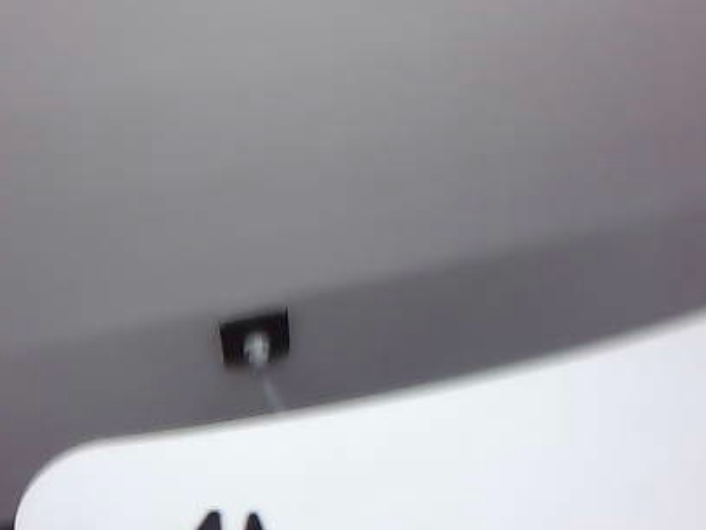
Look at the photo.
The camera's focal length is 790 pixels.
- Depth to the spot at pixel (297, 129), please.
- 76.3 cm
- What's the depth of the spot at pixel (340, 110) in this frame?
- 76.1 cm
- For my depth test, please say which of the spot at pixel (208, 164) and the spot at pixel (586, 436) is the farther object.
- the spot at pixel (208, 164)
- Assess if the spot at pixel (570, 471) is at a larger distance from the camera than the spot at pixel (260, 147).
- no
